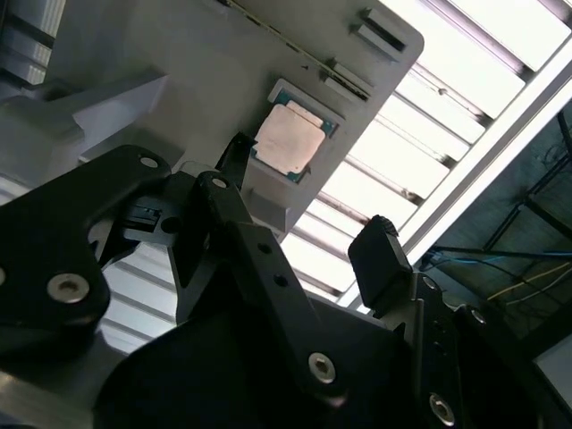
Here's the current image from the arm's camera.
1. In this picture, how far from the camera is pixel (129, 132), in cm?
I'd say 27 cm.
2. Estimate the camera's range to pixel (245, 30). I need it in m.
0.24 m, roughly.
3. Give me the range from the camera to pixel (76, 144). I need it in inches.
Approximately 5 in.
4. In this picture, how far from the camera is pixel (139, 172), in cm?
10 cm.
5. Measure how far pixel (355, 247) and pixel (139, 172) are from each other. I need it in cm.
About 10 cm.
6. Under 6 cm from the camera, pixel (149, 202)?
nope
